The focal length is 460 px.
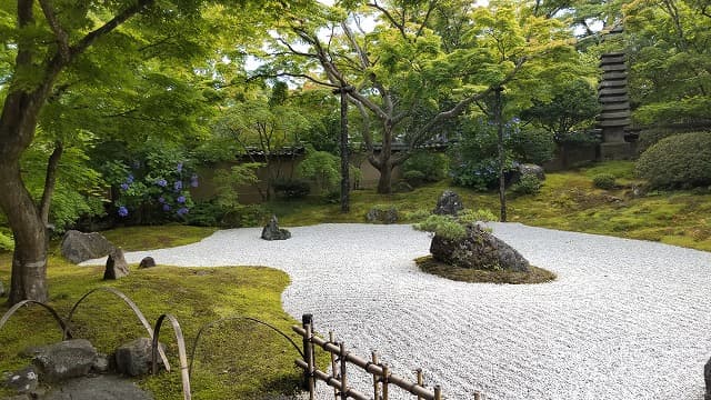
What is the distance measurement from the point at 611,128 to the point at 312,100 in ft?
35.6

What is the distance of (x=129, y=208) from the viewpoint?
1257cm

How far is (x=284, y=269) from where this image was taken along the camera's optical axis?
24.5 feet

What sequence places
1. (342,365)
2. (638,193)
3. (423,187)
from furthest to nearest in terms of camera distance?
1. (423,187)
2. (638,193)
3. (342,365)

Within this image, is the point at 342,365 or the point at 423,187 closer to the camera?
the point at 342,365

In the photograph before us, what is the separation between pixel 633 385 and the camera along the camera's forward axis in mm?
3441

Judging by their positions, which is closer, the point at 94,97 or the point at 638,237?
the point at 94,97

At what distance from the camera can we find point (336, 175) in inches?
580

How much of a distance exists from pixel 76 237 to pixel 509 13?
413 inches

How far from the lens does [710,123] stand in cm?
1498

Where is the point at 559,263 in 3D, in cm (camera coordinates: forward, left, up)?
(755, -331, -104)

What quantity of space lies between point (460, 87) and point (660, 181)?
5673mm

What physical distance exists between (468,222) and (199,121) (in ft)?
14.5

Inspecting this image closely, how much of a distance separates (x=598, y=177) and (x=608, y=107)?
4.16 m

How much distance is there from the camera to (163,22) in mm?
3768

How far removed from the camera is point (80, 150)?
5316 millimetres

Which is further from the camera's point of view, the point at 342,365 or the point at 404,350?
the point at 404,350

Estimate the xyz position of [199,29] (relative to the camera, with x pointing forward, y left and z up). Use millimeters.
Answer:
(4160, 1397, 1527)

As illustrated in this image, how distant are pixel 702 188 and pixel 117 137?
493 inches

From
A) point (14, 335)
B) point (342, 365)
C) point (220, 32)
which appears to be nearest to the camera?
point (342, 365)

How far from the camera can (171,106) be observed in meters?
4.33

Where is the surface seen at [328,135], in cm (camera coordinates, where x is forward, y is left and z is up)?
(1630, 95, 228)

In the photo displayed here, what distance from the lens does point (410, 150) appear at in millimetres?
15359
